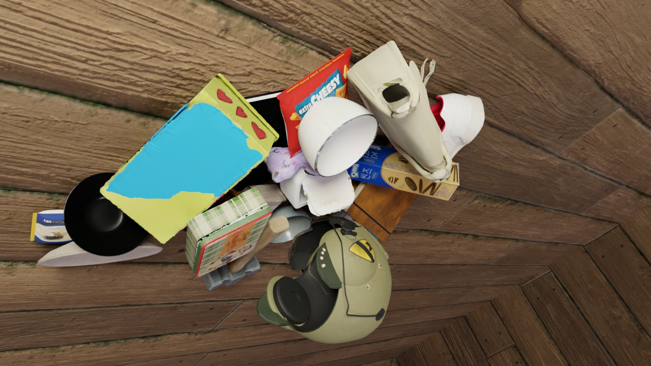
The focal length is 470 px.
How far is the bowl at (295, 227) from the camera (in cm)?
96.5
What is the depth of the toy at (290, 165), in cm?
74.8
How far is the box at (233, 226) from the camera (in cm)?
72.1
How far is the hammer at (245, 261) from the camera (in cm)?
91.6
